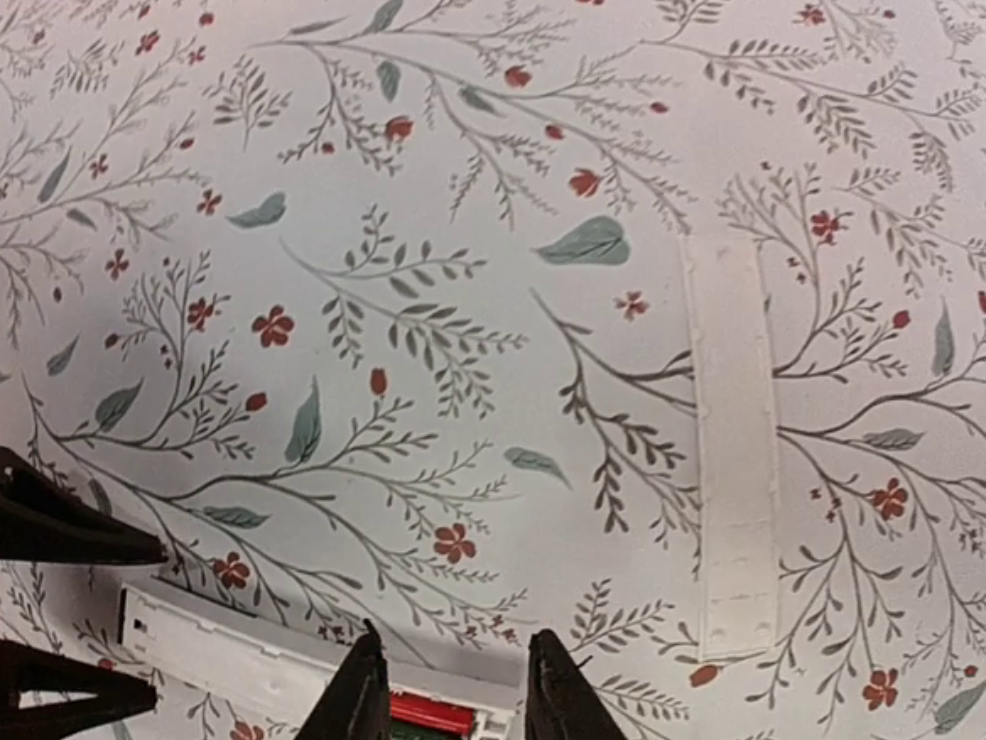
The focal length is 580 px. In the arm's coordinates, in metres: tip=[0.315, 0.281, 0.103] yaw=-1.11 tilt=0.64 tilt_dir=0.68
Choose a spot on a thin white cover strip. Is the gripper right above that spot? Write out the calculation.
Thin white cover strip: at (733, 465)
Going straight down, the gripper lands at: (499, 563)
Offset right in the image ≈ 0.081 m
Offset up in the image ≈ 0.029 m
Image right, in the arm's axes = (cos(yaw), sin(yaw)) = (cos(-1.11), sin(-1.11)) = (0.445, -0.896)
Image up, in the arm's axes = (-sin(yaw), cos(yaw)) = (0.896, 0.445)
Move = offset right × image right + offset up × image up = 0.081 × (0.445, -0.896) + 0.029 × (0.896, 0.445) = (0.062, -0.060) m
Target = tip + move = (0.315, 0.281) + (0.062, -0.060) = (0.377, 0.221) m
Distance to move = √(0.062² + (-0.060)²) = 0.086 m
Lined up (within 0.02 m)? 0.086 ≥ 0.02, so no
